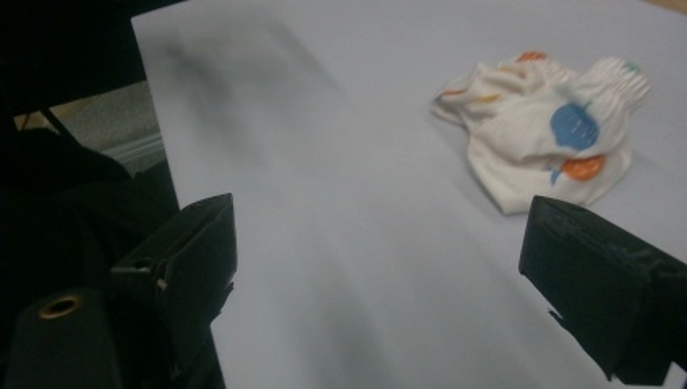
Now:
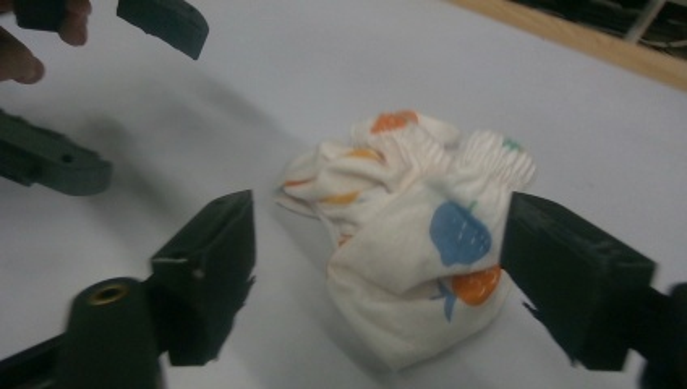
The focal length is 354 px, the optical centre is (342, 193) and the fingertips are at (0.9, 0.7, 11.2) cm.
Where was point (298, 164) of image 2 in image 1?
[457, 81]
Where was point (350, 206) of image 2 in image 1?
[492, 103]
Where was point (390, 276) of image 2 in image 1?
[514, 146]
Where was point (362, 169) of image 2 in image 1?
[506, 78]
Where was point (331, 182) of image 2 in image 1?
[481, 87]
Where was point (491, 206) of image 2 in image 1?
[604, 106]
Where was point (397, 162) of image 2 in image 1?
[534, 77]
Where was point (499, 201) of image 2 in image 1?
[611, 104]
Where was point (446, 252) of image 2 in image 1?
[560, 136]
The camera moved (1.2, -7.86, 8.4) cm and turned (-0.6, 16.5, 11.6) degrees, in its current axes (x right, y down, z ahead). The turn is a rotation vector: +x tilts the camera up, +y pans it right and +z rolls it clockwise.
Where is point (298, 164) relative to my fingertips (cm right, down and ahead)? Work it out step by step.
Match in image 1: (457, 81)
Lens distortion: small
Without the rotation = (457, 81) rotated by (0.6, -16.5, -11.6) degrees = (328, 71)
Disparity in y = 71 − 164 = -93 px
Pixels from centre = 71 − 193 = -122 px
Depth = (focal length × move down − pixels from centre × move ahead) ÷ disparity = (354 × (-7.86) − (-122) × 8.4) ÷ (-93) = (-2782.44 − (-1024.8)) ÷ (-93) = -1757.64 ÷ (-93) = 18.9 cm
Right of the camera = (x − centre x) × depth ÷ focal length = (298 − 342) × 18.9 ÷ 354 = -2.3 cm
Down from the camera = (y − centre y) × depth ÷ focal length = (164 − 193) × 18.9 ÷ 354 = -1.5 cm
Offset = (right, down, depth) − fingertips = (-2.3, -1.5, 18.9) − (0.9, 0.7, 11.2) = (-3.2, -2.2, 7.7) cm
Between the fingers? no
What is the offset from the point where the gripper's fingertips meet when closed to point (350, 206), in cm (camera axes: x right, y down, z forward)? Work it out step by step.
Match in image 1: (492, 103)
Lens distortion: small
Without the rotation = (492, 103) rotated by (0.6, -16.5, -11.6) degrees = (363, 89)
Disparity in y = 89 − 206 = -117 px
Pixels from centre = 89 − 193 = -104 px
Depth = (focal length × move down − pixels from centre × move ahead) ÷ disparity = (354 × (-7.86) − (-104) × 8.4) ÷ (-117) = (-2782.44 − (-873.6)) ÷ (-117) = -1908.84 ÷ (-117) = 16.3 cm
Right of the camera = (x − centre x) × depth ÷ focal length = (350 − 342) × 16.3 ÷ 354 = 0.4 cm
Down from the camera = (y − centre y) × depth ÷ focal length = (206 − 193) × 16.3 ÷ 354 = 0.6 cm
Offset = (right, down, depth) − fingertips = (0.4, 0.6, 16.3) − (0.9, 0.7, 11.2) = (-0.5, -0.1, 5.1) cm
Between the fingers? no
